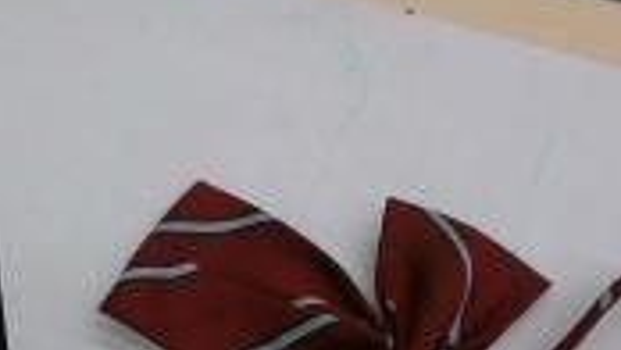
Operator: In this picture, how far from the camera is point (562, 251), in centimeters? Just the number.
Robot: 26.9
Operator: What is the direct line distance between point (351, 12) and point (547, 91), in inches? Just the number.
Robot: 3.5
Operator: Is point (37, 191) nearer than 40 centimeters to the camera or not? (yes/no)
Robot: yes
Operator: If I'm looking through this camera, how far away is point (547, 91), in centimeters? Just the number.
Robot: 31.9
